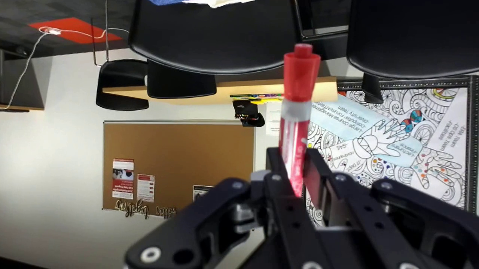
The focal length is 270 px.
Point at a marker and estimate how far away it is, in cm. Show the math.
Position in the image: (299, 84)
Opposite edges: (280, 117), (309, 121)
Size in the image = √((309 - 280)² + (121 - 117)²) = 29 px
Real size ≈ 1.6 cm
Distance = focal length · real size / size in the image = 270 · 1.6 / 29 = 14.9 cm
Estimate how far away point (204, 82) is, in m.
1.438
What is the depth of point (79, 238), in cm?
297.6
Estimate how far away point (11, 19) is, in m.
2.327
